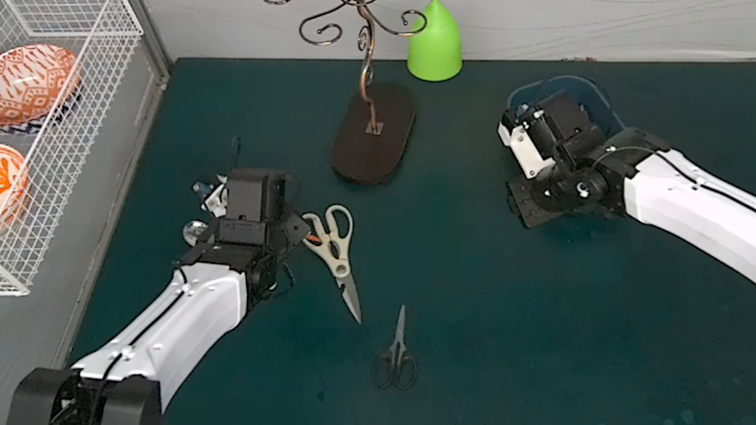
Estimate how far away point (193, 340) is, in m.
0.541
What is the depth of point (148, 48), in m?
1.196
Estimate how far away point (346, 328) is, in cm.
91.6
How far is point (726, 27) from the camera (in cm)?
120.8
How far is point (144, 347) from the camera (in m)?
0.490
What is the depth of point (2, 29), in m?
0.774
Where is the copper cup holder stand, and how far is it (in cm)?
(373, 142), 110.8 cm
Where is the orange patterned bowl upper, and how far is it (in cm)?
(12, 87), 73.6 cm
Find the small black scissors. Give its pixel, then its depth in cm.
(394, 365), 87.2 cm
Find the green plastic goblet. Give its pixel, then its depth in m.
(436, 39), 0.945 m
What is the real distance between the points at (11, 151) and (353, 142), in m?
0.531
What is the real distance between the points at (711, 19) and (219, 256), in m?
0.964
